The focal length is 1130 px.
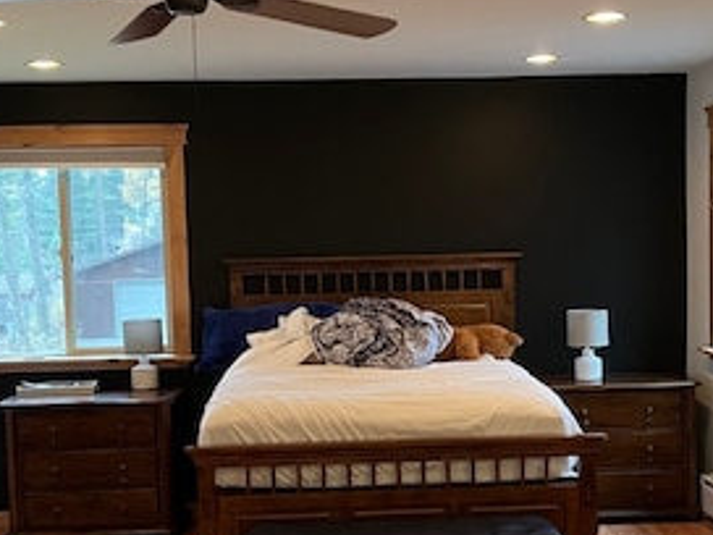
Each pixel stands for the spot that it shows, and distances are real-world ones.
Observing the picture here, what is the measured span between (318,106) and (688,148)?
206 cm

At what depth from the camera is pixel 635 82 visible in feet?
20.6

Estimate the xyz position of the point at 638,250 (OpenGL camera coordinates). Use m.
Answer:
(1.59, 0.09, -6.33)

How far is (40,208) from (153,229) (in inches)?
24.3

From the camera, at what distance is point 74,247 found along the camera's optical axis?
248 inches

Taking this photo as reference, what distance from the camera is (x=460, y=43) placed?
5.06 m

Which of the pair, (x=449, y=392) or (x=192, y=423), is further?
(x=192, y=423)

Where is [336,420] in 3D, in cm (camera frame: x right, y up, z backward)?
(-7, -59, -434)

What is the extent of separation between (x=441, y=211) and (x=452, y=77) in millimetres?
727

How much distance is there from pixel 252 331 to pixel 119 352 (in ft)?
2.80

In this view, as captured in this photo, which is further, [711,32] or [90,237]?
[90,237]

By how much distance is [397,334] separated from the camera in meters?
5.51

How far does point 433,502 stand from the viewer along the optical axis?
4308mm

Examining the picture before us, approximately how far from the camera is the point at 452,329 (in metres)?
5.87

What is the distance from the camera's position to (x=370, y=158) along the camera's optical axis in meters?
6.26

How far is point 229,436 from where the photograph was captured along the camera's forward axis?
434 centimetres

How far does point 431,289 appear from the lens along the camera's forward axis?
6.24 m

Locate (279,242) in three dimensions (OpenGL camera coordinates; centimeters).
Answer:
(-42, 13, -626)

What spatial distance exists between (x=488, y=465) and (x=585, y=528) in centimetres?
44

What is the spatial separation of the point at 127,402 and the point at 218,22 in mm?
2116

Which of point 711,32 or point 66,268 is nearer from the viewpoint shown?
point 711,32
